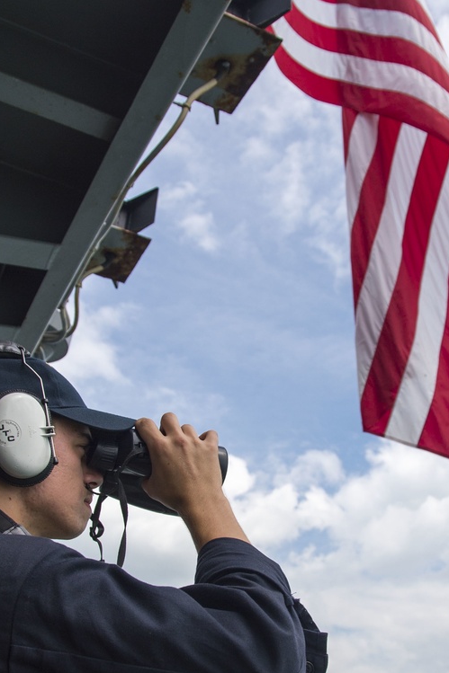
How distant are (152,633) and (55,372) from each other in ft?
2.50

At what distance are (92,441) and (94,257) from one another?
235 centimetres

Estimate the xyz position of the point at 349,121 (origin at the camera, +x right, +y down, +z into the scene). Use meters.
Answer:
(0.87, -1.45, 5.33)

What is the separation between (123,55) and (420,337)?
116 inches

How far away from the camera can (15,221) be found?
3089mm

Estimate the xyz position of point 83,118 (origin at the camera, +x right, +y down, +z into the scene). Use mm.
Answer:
(-475, -728, 2669)

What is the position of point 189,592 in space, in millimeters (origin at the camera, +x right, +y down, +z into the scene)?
(-53, 391, 1101)

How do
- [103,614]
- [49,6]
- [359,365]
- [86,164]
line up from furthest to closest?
[359,365] → [86,164] → [49,6] → [103,614]

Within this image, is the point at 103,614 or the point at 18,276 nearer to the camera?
the point at 103,614

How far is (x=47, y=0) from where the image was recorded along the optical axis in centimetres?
240

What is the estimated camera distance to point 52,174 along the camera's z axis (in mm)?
3000

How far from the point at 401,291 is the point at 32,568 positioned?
4.20 meters

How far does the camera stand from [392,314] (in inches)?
193

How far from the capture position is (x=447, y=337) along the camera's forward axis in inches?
195

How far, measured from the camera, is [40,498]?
1.43m

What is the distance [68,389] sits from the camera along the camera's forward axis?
162cm

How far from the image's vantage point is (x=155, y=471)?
138 cm

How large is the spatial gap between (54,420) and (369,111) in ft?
13.8

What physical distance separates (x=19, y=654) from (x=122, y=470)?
53cm

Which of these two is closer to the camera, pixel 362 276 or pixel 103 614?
pixel 103 614

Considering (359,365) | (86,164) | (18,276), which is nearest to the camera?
(86,164)

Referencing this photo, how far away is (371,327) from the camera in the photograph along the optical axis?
4878 mm

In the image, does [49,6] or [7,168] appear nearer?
[49,6]
